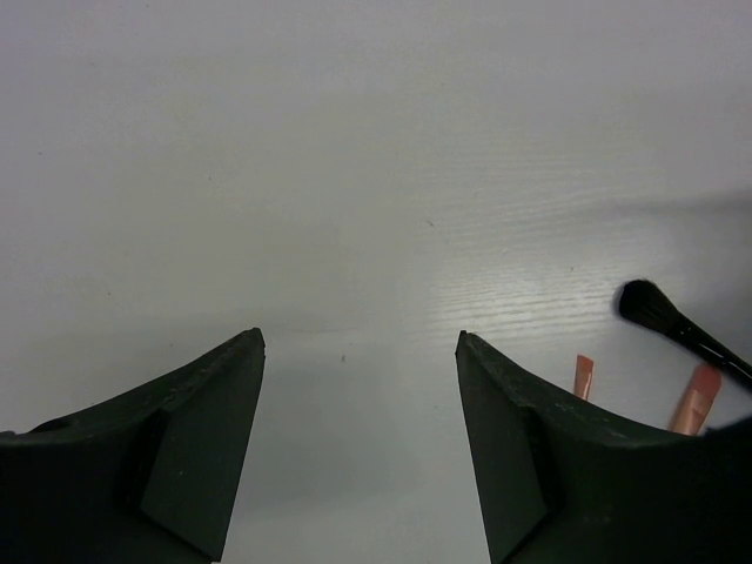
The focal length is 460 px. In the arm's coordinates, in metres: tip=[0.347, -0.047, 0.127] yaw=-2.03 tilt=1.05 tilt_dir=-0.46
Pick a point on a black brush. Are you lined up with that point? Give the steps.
Black brush: at (646, 306)
Where the gripper would land if it went straight down: (367, 350)
Offset right in the image ~ 0.161 m
Offset up in the image ~ 0.023 m
Image right, in the arm's axes = (cos(yaw), sin(yaw)) = (cos(-2.03), sin(-2.03)) = (-0.443, -0.896)
Image up, in the arm's axes = (-sin(yaw), cos(yaw)) = (0.896, -0.443)
Move = offset right * image right + offset up * image up = 0.161 * (-0.443, -0.896) + 0.023 * (0.896, -0.443) = (-0.051, -0.154) m
Target = tip + move = (0.347, -0.047) + (-0.051, -0.154) = (0.296, -0.201) m
Distance to move = sqrt((-0.051)**2 + (-0.154)**2) = 0.162 m
Lined up (within 0.02 m)? 0.162 >= 0.02, so no
